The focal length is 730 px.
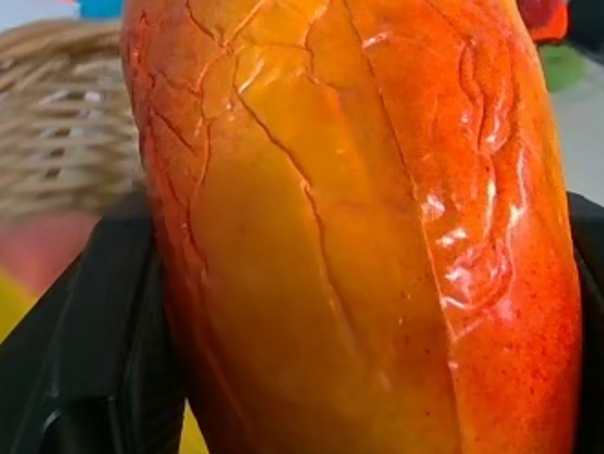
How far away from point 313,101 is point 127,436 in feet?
0.11

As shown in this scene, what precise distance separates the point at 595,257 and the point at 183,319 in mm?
42

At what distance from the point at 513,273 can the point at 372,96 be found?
0.064ft

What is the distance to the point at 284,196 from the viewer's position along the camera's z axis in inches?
2.42

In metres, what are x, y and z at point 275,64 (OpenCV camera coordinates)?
(-0.002, -0.015, 0.065)

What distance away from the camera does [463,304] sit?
61 millimetres

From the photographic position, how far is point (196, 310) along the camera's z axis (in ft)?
0.22

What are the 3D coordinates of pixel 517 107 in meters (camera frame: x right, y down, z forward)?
(0.020, -0.011, 0.068)

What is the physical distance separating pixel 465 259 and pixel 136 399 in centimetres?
3.1

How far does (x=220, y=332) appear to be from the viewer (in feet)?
0.22

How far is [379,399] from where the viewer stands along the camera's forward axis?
2.38 inches

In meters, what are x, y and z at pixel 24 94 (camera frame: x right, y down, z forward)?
(-0.081, -0.039, 0.204)

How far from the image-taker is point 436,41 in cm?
6.6

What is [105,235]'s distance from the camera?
7.7cm

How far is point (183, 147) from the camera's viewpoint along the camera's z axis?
0.07 metres

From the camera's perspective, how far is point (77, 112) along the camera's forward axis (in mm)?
223

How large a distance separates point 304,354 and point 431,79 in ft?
0.09
